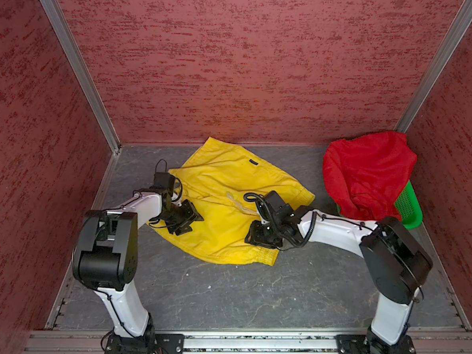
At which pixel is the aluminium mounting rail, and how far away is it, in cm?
(440, 350), 77.1 cm
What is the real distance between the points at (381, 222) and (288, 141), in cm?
77.1
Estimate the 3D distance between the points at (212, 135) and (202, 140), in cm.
5.4
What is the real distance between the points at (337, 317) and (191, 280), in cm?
43.6
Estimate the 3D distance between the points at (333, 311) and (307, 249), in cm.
19.4
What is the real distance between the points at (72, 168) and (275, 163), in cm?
73.5
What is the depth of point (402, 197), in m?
1.012
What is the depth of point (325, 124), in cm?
118.6
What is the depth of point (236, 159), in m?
1.181
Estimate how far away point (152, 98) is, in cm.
109.0
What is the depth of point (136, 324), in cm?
62.1
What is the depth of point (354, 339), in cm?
76.5
